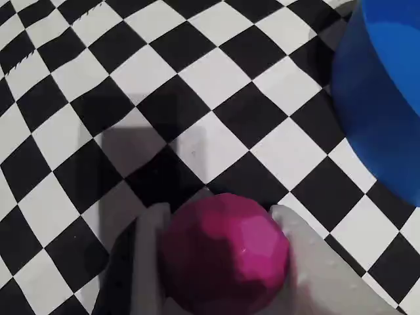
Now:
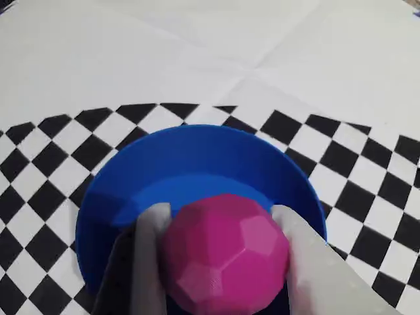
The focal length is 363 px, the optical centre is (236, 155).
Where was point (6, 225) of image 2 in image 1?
[184, 20]
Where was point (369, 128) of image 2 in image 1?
out of view
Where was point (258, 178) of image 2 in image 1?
out of view
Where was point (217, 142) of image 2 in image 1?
out of view
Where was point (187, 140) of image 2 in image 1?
out of view
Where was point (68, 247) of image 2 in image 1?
[286, 54]
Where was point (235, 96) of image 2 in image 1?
out of view
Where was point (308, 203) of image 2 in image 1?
out of view
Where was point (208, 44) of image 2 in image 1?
out of view
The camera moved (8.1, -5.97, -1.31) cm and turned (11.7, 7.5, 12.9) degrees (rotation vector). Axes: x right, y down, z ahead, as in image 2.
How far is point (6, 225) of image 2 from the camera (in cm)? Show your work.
Match in image 1: (184, 20)
Lens distortion: too large to triangulate
Depth ≈ 16.0 cm
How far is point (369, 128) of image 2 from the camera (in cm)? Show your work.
Match in image 1: out of view, so can't triangulate
Depth ≈ 21.9 cm
